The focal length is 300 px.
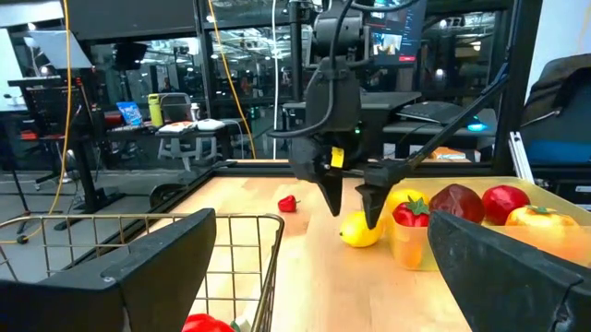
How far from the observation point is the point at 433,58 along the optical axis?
2975 millimetres

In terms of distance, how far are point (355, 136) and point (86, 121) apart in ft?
7.226

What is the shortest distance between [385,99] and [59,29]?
3339mm

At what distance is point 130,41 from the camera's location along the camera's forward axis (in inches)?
130.87

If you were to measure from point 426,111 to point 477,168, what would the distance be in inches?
20.26

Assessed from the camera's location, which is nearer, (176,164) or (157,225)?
(157,225)

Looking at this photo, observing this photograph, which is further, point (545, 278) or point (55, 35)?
point (55, 35)

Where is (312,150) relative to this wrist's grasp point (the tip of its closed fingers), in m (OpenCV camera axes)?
(0.007, -0.041, 0.251)

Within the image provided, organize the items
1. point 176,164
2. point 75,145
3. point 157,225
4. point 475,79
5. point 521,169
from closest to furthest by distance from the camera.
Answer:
point 157,225
point 521,169
point 75,145
point 475,79
point 176,164

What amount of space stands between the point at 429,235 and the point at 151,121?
2.502 metres

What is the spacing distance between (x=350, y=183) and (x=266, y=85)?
2.897m

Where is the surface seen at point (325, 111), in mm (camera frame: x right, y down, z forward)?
(29, -62, 318)

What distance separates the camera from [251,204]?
629mm

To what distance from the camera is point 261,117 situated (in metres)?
3.490

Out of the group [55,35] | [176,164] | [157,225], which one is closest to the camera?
[157,225]

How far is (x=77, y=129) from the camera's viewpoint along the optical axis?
1.976 metres

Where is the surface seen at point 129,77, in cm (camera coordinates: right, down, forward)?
(-195.2, -106.9, 343.4)

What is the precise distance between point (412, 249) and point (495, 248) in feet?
1.046

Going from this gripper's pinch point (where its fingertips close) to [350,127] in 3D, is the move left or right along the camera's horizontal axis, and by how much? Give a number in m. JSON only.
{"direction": "right", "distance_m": 0.046}

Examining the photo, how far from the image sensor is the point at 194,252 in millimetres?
86

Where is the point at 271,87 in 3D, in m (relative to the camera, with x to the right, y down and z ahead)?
(-0.310, -0.934, 3.400)

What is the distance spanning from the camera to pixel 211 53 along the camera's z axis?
3212mm

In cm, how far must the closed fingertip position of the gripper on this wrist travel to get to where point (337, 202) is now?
36.5

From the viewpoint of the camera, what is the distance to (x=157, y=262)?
0.222 feet

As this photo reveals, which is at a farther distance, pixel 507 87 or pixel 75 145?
pixel 75 145

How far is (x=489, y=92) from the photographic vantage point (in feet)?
2.216

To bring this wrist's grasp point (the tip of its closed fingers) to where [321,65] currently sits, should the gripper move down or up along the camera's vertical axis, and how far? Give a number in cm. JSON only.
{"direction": "up", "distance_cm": 12.8}
